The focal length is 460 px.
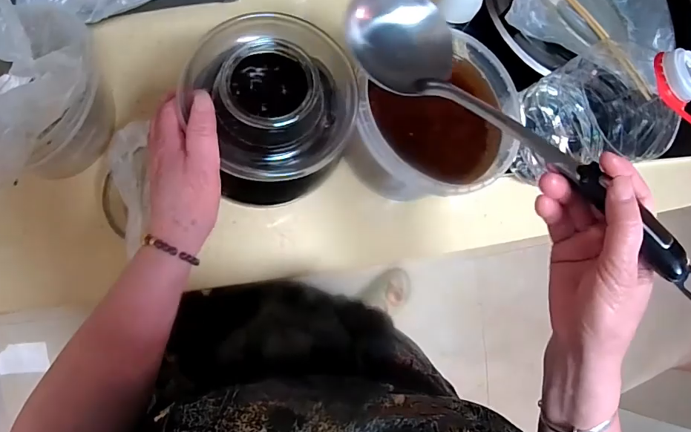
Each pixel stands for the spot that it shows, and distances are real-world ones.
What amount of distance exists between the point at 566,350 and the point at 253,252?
0.35 metres

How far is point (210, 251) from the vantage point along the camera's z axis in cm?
49.5

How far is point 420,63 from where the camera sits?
33.3 cm

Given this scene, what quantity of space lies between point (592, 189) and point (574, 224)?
0.04m

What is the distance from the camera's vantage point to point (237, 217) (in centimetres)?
50.1

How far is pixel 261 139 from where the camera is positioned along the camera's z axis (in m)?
0.36

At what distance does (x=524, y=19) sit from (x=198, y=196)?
45.9cm

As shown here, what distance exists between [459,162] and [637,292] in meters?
0.28

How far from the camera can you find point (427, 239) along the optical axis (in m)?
0.55

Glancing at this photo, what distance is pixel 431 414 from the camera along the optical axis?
24.8 cm

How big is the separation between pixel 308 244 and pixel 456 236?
182 millimetres

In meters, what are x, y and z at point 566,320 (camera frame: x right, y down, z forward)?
(0.143, 0.065, 0.265)

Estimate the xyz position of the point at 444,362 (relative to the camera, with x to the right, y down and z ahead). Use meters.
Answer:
(0.341, 0.492, 1.480)

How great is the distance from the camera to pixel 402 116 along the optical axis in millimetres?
492

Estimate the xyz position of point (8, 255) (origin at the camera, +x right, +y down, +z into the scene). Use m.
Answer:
(-0.398, 0.044, 0.435)

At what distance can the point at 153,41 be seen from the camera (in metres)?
0.52

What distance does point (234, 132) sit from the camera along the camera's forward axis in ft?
1.15
